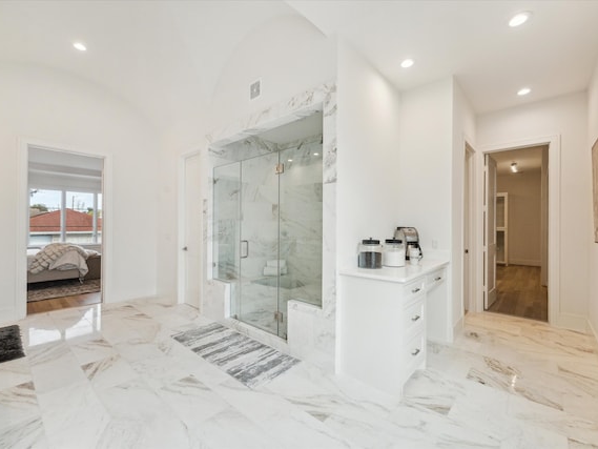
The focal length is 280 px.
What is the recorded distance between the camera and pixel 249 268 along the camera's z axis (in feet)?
12.2

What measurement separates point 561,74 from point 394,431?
3.72 m

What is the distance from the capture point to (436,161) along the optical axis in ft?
9.91

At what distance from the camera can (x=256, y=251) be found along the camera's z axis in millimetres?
3751

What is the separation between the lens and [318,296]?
266cm

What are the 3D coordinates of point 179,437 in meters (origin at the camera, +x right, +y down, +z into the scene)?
(-0.69, 1.23, 1.65)

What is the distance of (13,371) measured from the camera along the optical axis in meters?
2.39

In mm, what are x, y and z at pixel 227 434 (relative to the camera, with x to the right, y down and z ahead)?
(-420, 1239, 1671)

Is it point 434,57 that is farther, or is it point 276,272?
point 276,272

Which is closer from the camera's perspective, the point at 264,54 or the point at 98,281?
the point at 264,54

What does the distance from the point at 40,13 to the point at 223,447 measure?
14.5ft

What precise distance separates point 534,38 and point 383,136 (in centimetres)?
142

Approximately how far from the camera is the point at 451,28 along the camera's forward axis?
7.40 feet

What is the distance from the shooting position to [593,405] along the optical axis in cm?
189

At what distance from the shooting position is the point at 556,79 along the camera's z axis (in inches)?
116

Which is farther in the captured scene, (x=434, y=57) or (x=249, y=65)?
(x=249, y=65)

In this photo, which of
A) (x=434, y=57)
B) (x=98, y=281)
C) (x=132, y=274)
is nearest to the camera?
(x=434, y=57)

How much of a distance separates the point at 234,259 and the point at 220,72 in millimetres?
2399

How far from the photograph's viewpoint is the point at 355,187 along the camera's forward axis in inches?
100

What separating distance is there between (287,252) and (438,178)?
1894mm

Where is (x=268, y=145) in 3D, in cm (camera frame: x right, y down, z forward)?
(-38, -100, 359)

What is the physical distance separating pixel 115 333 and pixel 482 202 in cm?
496

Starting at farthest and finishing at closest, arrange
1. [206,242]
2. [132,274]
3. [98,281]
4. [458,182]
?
[98,281] > [132,274] > [206,242] > [458,182]
